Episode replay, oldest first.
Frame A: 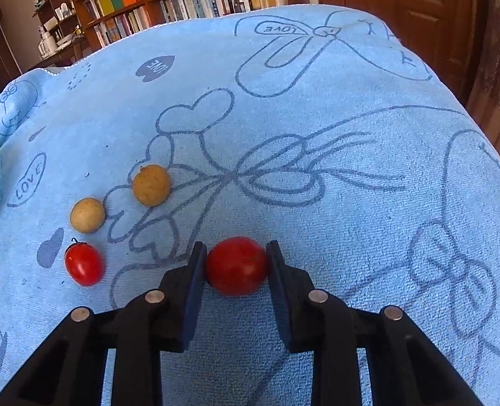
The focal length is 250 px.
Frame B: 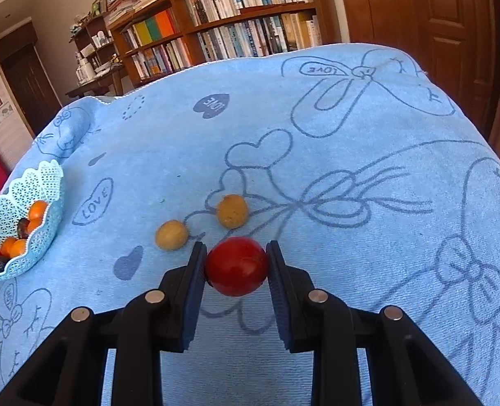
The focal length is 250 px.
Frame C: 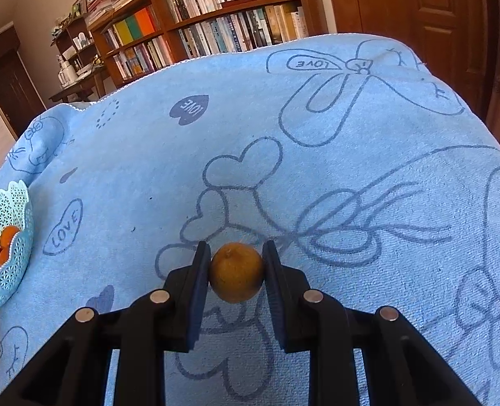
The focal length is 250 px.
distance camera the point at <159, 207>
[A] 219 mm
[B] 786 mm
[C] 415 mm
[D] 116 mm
[A] 219 mm
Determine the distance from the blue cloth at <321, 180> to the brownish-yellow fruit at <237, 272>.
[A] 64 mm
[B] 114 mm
[B] 114 mm
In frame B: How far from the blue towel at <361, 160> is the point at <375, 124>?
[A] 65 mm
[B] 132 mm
[A] 65 mm
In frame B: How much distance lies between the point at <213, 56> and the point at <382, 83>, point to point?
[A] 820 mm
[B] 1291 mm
[B] 1291 mm
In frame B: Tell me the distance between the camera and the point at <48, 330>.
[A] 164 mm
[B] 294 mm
[A] 164 mm
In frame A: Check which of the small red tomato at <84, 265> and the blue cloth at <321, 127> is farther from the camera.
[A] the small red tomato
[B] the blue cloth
[B] the blue cloth
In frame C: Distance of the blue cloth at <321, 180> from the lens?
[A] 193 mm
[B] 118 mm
[A] 193 mm
